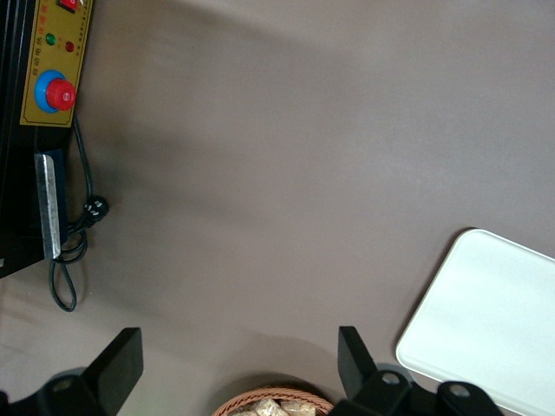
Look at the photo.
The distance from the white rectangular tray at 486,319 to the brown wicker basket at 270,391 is 14.1 inches.
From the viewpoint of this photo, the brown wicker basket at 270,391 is 20.9 inches away.
